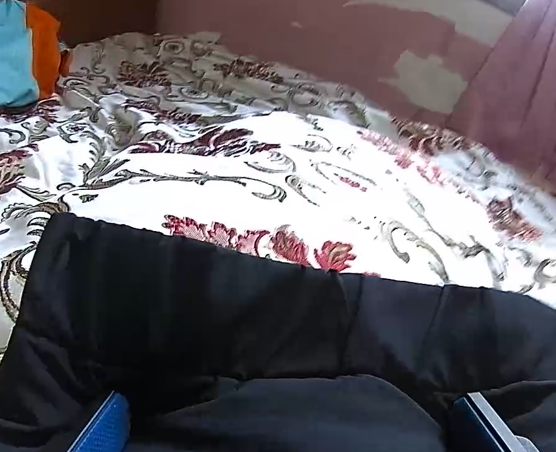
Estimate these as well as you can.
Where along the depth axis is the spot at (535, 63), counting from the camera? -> 81cm
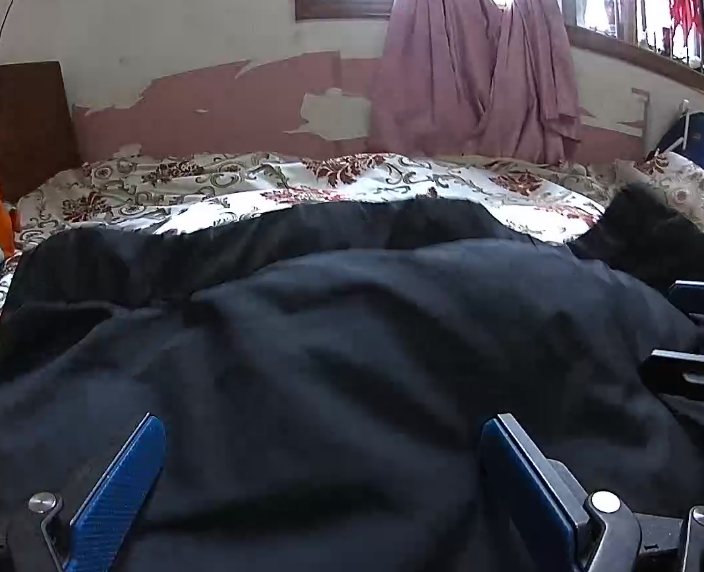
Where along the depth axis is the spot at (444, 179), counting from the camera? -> 89cm
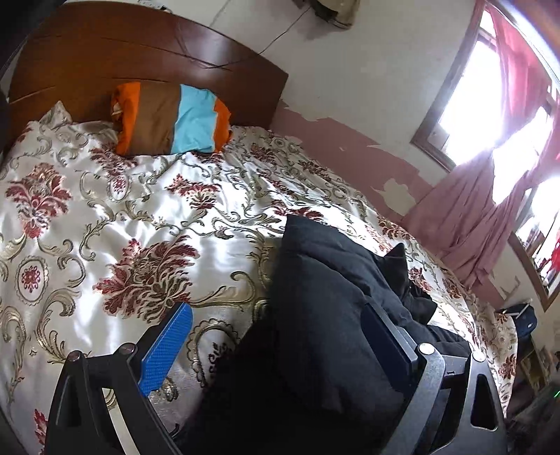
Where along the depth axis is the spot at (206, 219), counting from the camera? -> 39cm
